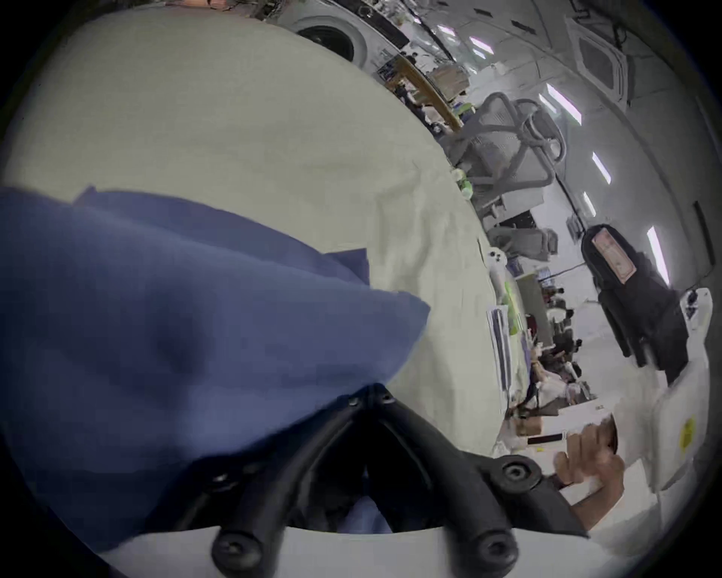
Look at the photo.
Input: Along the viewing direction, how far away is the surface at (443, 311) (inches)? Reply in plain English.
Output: From the lens, the surface at (443, 311) is about 8.4 inches away.
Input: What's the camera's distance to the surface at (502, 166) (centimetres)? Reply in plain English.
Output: Looking through the camera, the surface at (502, 166) is about 77.4 centimetres away.
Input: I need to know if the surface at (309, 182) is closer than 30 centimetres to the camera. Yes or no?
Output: yes
